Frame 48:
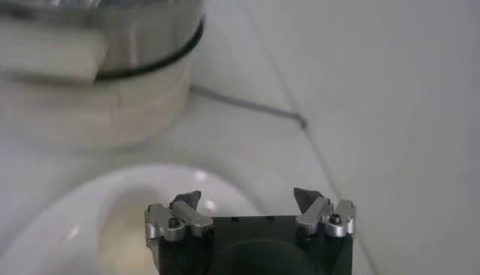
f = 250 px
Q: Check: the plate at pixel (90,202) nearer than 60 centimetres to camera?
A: Yes.
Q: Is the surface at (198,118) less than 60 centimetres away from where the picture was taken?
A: Yes.
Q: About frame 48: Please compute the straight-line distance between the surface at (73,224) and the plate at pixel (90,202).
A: 3.0 centimetres.
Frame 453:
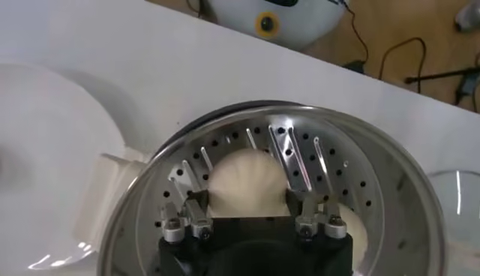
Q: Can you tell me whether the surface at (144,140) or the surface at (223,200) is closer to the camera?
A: The surface at (223,200).
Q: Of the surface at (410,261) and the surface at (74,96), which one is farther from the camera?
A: The surface at (74,96).
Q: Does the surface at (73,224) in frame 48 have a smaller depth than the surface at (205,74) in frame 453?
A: Yes.
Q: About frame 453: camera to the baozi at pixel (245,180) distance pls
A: 23.1 centimetres.
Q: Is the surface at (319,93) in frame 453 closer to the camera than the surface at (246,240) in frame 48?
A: No.
